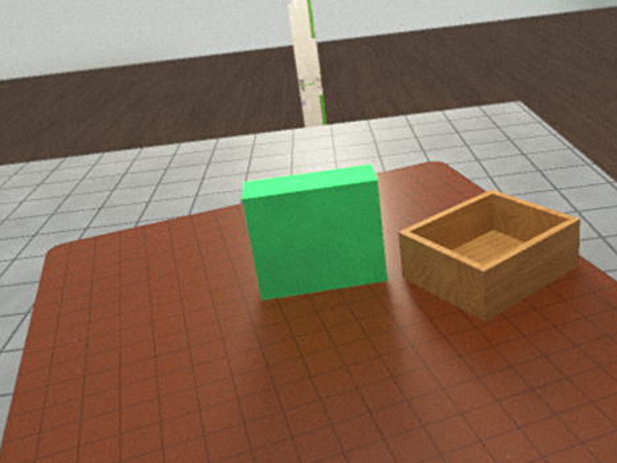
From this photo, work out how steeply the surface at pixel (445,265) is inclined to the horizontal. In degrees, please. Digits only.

90

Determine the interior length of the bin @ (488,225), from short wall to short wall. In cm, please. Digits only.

6.5

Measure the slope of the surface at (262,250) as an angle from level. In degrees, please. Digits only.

90

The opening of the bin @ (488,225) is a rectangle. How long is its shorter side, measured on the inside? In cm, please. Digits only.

5.4

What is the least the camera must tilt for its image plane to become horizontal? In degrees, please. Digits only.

64

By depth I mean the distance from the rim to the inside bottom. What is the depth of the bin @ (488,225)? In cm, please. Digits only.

2.4

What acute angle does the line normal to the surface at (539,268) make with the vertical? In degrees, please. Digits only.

90

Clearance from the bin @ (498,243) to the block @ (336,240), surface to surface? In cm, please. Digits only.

0.8

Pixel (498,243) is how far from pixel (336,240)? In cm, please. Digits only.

9.7

